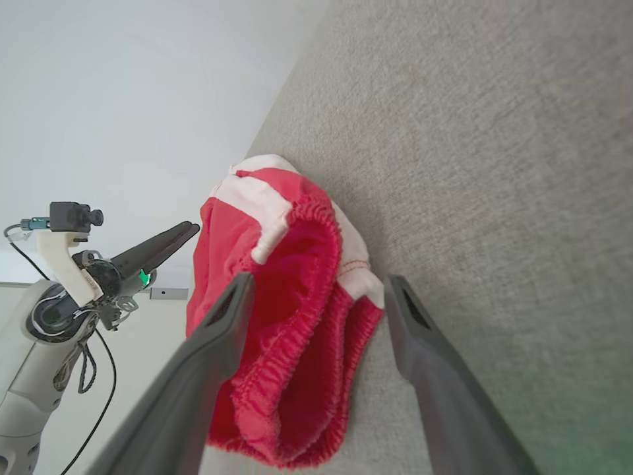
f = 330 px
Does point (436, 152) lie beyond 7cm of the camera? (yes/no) Yes
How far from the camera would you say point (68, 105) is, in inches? About 22.3in
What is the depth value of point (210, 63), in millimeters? About 525mm
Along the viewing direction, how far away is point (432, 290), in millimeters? About 106mm
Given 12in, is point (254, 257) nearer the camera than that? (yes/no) Yes
